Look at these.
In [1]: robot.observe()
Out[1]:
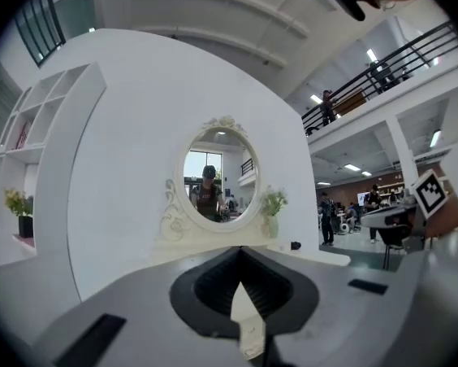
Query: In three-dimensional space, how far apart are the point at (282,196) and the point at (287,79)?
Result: approx 528.0 cm
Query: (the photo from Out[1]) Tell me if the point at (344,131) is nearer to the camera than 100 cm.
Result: nope
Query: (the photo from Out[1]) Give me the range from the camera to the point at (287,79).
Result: Maybe 348.7 cm.
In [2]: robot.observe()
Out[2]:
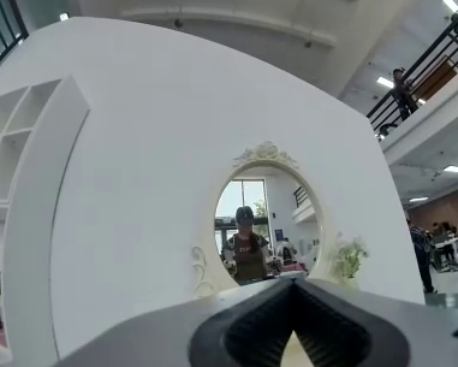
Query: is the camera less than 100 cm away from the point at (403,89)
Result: nope
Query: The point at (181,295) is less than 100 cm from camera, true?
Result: yep
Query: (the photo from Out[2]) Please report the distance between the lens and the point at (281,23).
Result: Its depth is about 362.0 cm.
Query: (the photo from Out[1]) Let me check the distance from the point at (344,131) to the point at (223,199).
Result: About 320.1 cm.
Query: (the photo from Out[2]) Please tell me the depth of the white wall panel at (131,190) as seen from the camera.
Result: About 75.7 cm from the camera.
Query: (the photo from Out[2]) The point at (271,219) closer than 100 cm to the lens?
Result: yep
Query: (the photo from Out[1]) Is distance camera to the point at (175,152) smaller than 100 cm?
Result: yep
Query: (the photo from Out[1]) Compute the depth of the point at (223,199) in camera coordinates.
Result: 70.0 cm or so.
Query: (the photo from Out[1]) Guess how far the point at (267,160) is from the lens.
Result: Depth: 82.9 cm.
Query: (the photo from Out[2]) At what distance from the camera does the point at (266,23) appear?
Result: Close to 360.8 cm.
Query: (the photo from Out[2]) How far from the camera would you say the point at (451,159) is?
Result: Estimated at 227.6 cm.
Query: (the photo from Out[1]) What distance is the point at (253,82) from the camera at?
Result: Roughly 102.4 cm.
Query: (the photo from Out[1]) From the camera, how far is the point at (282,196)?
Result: Roughly 65.6 cm.
